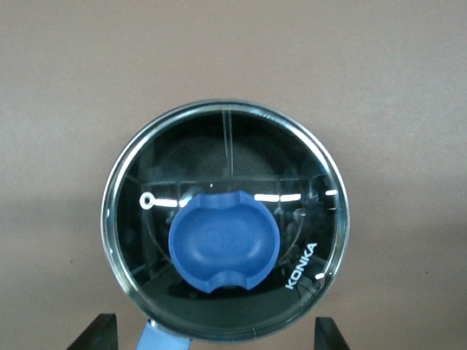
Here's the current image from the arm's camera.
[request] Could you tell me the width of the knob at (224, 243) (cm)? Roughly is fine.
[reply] 6 centimetres.
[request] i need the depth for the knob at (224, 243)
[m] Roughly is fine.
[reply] 0.19 metres.
